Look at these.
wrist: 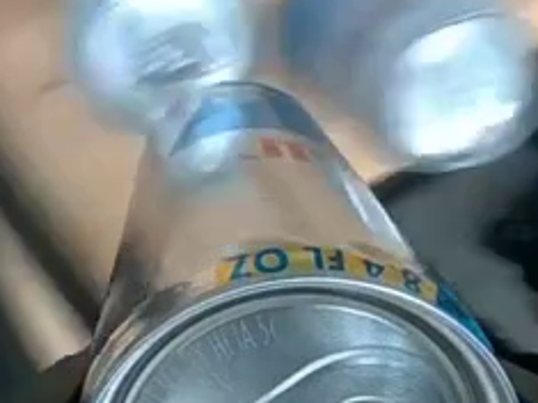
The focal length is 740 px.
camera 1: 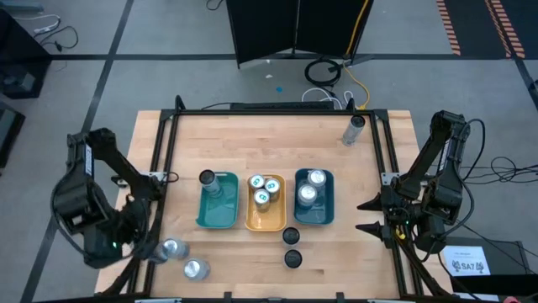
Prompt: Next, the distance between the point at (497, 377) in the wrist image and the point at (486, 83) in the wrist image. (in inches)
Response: 7.5

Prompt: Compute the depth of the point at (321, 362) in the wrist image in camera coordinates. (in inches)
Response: 3.3

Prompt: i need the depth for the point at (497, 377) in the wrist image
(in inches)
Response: 3.3

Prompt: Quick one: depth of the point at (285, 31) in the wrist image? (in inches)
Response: 13.9

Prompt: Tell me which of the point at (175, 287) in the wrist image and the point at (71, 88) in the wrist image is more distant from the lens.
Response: point at (71, 88) in the wrist image

